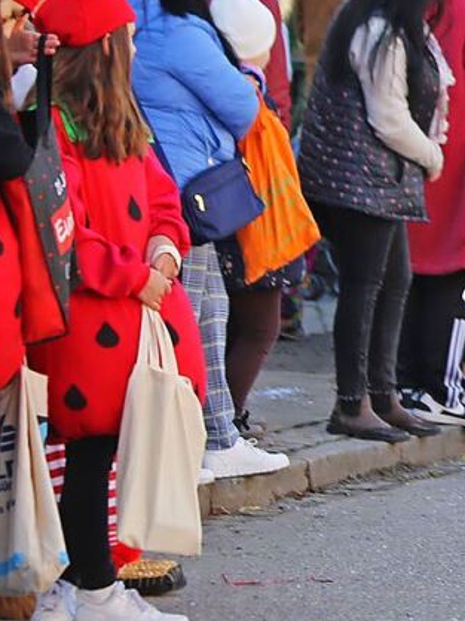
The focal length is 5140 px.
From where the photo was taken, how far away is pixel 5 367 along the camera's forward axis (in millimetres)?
12144

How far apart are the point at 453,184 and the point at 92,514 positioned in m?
7.38

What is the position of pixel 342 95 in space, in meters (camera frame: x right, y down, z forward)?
(0.40, -0.78, 18.65)

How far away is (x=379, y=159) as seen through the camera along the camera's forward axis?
18.5m

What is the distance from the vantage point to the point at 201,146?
16.4m

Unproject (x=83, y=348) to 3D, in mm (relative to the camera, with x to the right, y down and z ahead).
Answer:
(-372, 95, 12870)

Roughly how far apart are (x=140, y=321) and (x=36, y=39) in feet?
2.81

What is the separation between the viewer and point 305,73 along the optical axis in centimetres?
2547

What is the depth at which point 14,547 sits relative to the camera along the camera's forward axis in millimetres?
12488

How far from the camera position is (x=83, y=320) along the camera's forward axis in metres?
12.9

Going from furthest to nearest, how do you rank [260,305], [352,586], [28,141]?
[260,305], [352,586], [28,141]

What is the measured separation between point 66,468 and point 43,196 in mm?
1129

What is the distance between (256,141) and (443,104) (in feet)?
6.75

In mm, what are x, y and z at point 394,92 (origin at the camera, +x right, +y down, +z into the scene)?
(584, -785, 18523)

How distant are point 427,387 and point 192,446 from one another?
7699mm

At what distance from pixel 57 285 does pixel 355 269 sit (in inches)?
251

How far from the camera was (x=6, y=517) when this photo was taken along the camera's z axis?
12.5 meters

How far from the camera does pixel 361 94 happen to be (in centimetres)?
1862

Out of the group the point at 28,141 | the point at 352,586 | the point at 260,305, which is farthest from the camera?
the point at 260,305

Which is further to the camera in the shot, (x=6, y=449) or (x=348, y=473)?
(x=348, y=473)

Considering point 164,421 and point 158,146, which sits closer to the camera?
point 164,421

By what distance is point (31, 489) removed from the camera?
12486 mm

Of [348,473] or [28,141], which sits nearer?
[28,141]
